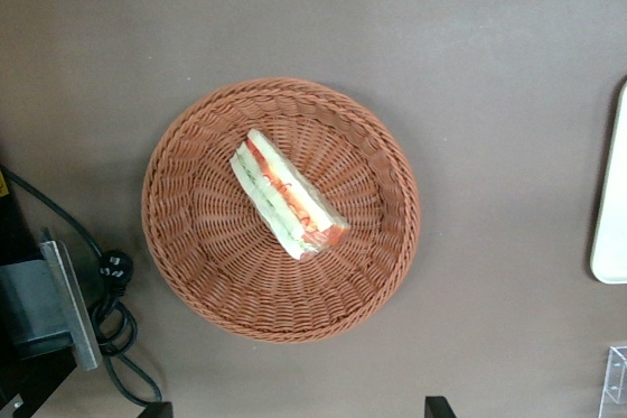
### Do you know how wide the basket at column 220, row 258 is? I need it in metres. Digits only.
0.294

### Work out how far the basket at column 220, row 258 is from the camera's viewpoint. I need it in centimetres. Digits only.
50.9

